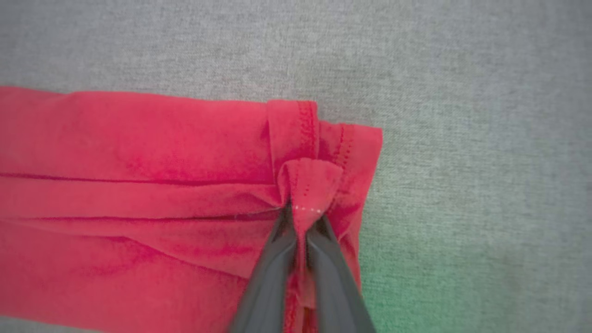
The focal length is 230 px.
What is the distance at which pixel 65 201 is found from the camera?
106 millimetres

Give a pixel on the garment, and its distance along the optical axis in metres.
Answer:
[138, 153], 0.104 metres

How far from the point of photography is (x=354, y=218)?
0.097 m

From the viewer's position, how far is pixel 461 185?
0.100 m

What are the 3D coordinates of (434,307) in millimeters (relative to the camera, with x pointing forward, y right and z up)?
(97, 60, -62)

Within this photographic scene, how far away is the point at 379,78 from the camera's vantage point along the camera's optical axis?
0.356 feet

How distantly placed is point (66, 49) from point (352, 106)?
16.3 centimetres

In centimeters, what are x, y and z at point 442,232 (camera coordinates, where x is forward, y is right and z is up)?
(9.8, 6.4, -3.0)

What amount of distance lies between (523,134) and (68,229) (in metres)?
0.219

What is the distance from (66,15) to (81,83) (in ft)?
0.170

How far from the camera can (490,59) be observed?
0.352 ft

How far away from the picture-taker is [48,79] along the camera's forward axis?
0.123 meters

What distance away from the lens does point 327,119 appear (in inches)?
4.21

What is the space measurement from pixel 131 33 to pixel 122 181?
8.2 centimetres

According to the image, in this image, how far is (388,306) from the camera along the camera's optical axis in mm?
98
